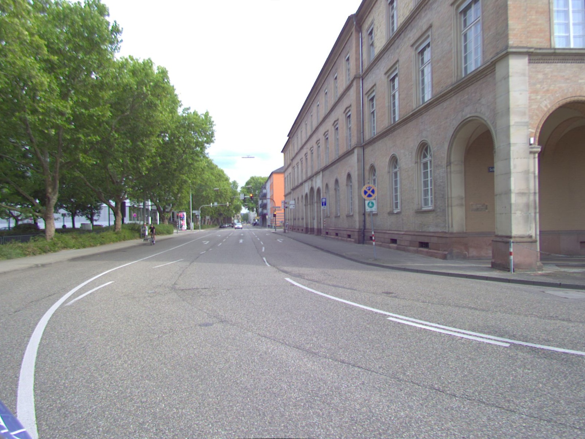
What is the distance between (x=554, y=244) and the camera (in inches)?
536

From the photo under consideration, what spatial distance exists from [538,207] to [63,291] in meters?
12.7

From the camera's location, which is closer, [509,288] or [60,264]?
[509,288]

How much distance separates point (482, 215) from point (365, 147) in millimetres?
9719

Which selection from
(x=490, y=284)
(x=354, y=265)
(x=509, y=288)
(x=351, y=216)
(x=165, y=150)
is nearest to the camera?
(x=509, y=288)

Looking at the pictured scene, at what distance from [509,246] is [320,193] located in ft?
82.2

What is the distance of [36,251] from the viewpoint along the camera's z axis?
18.5 metres

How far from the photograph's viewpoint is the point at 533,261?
10164 mm

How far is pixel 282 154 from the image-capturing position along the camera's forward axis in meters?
64.4

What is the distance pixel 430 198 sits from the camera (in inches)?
641

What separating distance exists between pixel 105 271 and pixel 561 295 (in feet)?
42.3

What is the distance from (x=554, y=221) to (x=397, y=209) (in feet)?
20.9

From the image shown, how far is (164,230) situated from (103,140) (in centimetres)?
3054

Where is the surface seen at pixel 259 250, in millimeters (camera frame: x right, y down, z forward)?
(-1843, 1688, 20234)

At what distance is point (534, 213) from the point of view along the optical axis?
10.4 meters

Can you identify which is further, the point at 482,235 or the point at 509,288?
the point at 482,235

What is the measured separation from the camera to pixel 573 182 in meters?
13.8

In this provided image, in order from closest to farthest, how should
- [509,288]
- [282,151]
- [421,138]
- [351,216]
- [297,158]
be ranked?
[509,288]
[421,138]
[351,216]
[297,158]
[282,151]

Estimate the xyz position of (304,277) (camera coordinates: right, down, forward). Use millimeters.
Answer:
(349, 1615, 10548)

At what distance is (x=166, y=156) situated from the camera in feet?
115

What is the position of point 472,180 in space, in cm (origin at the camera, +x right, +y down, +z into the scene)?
(654, -137, 1352)

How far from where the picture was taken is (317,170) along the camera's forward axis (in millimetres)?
34977
